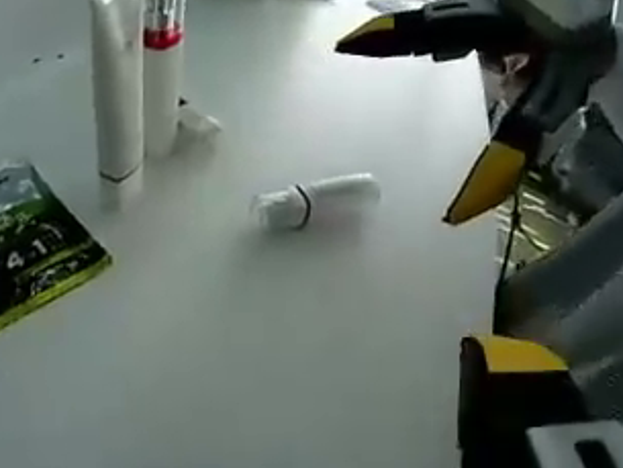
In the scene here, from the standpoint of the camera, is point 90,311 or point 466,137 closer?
point 90,311

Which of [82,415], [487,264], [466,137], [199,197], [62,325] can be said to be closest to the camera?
[82,415]

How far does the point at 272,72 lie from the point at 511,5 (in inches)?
15.97

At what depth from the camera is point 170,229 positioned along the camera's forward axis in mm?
335

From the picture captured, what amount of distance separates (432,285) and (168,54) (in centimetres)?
29.9

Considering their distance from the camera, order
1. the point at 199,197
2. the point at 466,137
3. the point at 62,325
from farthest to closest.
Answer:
1. the point at 466,137
2. the point at 199,197
3. the point at 62,325

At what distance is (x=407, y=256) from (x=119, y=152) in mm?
262

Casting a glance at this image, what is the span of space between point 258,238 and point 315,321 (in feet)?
0.289

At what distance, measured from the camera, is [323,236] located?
377 mm

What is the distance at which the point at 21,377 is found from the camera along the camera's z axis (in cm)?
21.6

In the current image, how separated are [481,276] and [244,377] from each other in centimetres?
24.2

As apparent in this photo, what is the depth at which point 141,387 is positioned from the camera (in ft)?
0.798

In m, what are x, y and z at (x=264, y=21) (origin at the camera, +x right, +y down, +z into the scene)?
(-0.076, -0.391, 0.727)

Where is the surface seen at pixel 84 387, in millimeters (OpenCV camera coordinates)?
(-132, 102, 229)

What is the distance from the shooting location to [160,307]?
28.6 cm

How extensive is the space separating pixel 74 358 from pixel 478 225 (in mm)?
397

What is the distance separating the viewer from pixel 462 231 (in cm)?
43.1

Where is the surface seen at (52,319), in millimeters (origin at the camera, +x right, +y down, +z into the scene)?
(-169, 66, 250)

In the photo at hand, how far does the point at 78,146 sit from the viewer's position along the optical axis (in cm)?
36.9

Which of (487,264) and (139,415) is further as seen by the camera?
(487,264)

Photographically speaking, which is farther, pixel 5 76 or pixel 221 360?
pixel 5 76

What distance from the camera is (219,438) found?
0.779ft

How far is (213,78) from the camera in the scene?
1.716 feet
